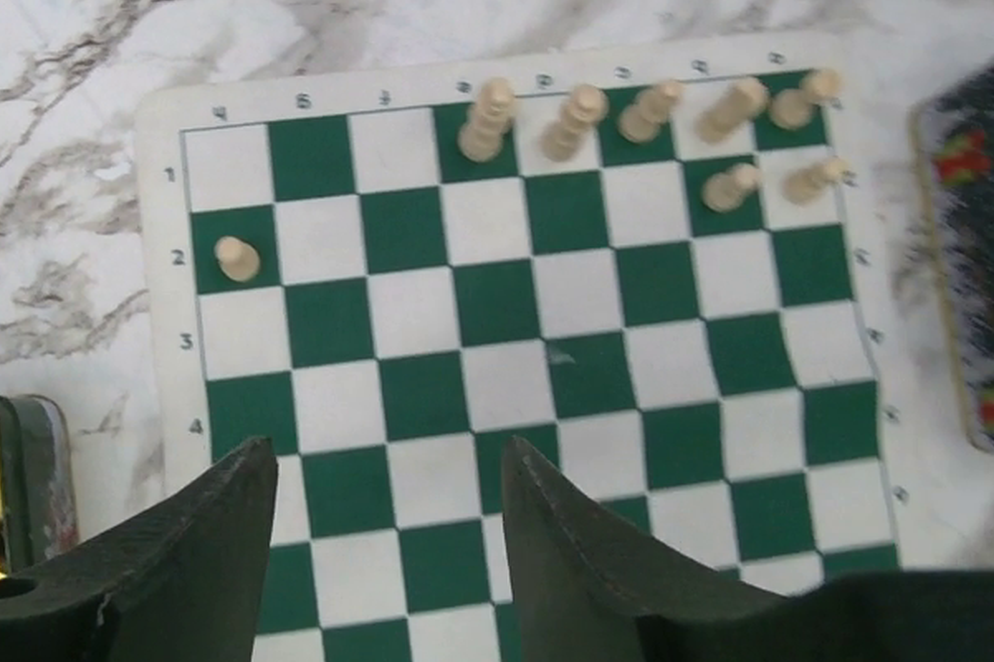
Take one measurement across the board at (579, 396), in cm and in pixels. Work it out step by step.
Actual span ≈ 33.3 cm
Endpoints: (165, 434), (903, 367)
Span in pixels = √((903 − 165)² + (434 − 367)²) = 741 px
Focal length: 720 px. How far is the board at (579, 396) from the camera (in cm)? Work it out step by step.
Depth = focal length × actual span ÷ span in pixels = 720 × 33.3 ÷ 741 = 32.4 cm
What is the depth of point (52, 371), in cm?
30.7
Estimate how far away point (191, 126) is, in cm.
31.8
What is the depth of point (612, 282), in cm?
32.2
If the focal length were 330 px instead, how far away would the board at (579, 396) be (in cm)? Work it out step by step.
Depth = focal length × actual span ÷ span in pixels = 330 × 33.3 ÷ 741 = 14.8 cm
